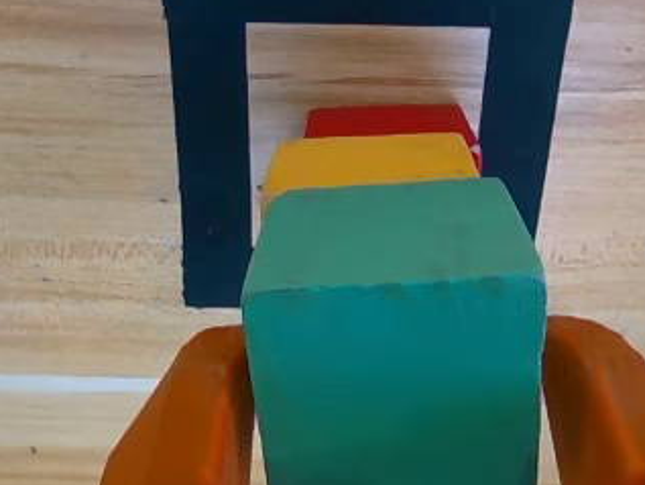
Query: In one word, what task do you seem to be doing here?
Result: Stacking
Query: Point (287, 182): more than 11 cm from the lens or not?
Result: yep
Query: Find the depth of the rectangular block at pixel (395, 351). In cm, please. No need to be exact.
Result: It's about 11 cm away.
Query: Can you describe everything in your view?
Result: A green block is between my two orange gripper fingers, in front of a yellow block and a red block. A dark, tape-like outline surrounds part of the area behind them. Everything is above or on a light wooden surface.
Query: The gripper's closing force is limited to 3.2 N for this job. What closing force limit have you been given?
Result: 3.2 N
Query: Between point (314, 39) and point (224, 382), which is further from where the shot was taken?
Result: Point (314, 39) is the more distant one.
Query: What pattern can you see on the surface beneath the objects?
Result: It has a light wood grain with streaks running across it.
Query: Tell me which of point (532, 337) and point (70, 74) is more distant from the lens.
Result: Point (70, 74), by depth.
